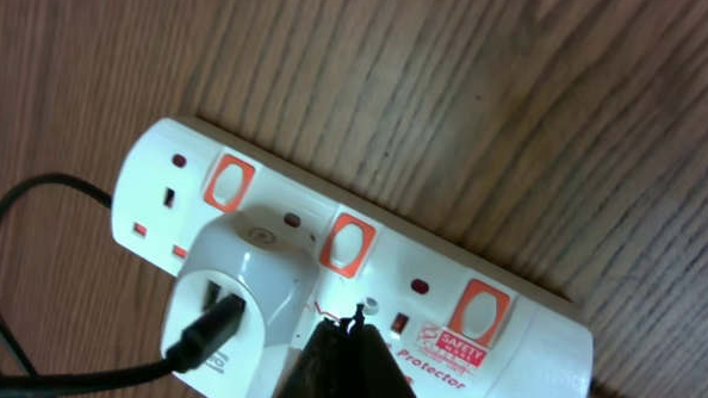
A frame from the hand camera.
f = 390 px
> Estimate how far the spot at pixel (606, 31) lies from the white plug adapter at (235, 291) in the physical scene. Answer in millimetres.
150
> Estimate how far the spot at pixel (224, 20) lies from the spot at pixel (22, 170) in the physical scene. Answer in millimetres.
158
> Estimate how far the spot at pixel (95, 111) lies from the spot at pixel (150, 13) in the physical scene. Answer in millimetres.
60
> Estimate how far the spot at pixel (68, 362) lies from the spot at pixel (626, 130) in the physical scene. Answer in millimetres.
331
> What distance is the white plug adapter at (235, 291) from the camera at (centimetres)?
12.2
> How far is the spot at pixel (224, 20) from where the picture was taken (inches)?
6.5
